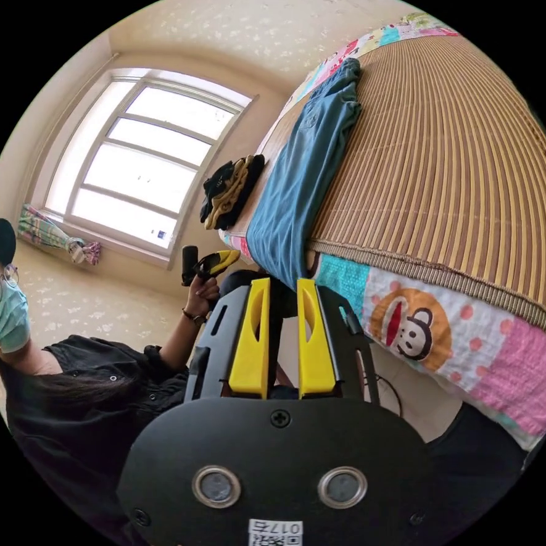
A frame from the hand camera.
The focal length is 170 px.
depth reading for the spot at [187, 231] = 1.37 m
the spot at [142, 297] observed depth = 1.17 m
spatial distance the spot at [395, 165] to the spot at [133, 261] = 1.75 m
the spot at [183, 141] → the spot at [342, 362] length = 1.94 m
